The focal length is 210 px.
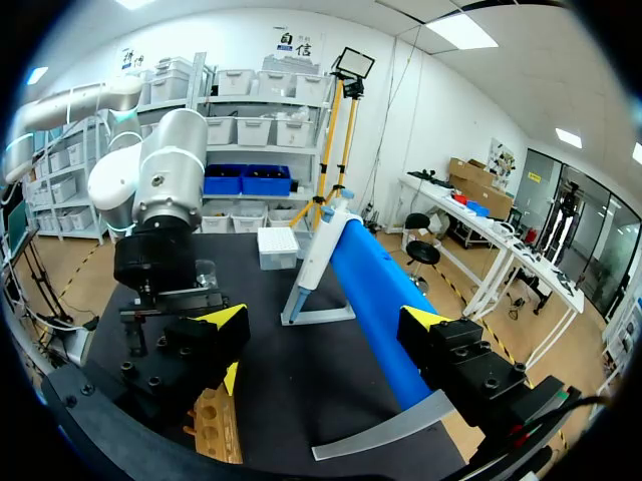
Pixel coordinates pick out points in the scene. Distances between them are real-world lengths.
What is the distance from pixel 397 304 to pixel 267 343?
30.7 cm

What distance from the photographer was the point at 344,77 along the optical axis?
4.313 feet

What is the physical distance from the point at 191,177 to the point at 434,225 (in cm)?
278.7

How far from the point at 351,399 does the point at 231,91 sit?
190.3cm

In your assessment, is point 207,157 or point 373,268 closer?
point 373,268

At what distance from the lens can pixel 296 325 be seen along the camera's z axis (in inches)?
16.28

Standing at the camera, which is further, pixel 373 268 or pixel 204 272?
pixel 204 272

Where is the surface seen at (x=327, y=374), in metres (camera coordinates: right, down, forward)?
(0.004, 0.250, 0.318)

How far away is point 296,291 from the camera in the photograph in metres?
0.36

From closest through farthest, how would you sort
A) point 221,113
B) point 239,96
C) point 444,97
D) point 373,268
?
point 373,268, point 239,96, point 221,113, point 444,97

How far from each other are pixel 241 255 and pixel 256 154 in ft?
5.97

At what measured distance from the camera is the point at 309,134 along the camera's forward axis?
200.4 centimetres

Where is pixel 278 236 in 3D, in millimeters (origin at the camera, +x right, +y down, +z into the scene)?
(-134, 8, 594)

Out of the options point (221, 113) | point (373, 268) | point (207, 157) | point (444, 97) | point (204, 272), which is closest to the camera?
point (373, 268)

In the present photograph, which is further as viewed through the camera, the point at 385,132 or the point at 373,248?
the point at 385,132

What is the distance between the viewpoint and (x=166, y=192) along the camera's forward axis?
18.2 centimetres

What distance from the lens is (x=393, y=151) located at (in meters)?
2.46

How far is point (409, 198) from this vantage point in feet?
9.17

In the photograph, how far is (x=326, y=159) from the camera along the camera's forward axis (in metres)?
1.68

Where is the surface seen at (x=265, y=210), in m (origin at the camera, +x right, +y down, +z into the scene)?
(-0.575, -0.221, 1.966)

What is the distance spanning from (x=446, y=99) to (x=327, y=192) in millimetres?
2289

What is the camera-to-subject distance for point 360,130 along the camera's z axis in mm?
2212

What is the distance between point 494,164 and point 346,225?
4.50m
